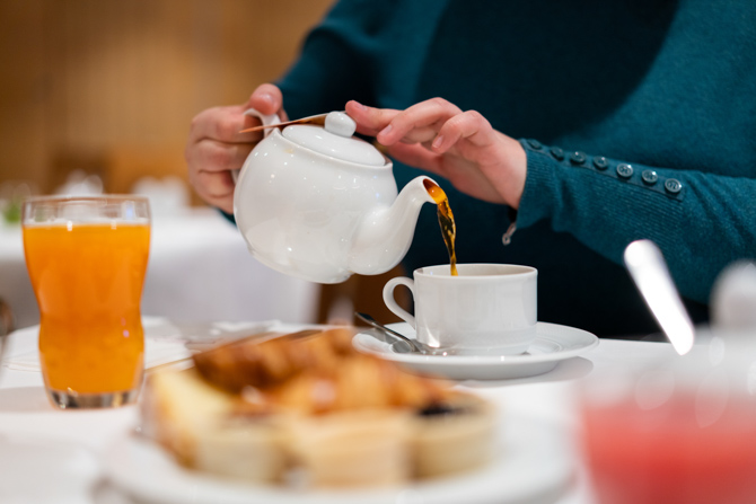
Of the white teacup at <472, 308> and the white saucer at <485, 365>, the bigger one in real life is the white saucer.
End to end, the glass of orange juice at <89, 294> spans about 126 millimeters.
The span of the glass of orange juice at <89, 294> from edge to edge is 62 millimeters.
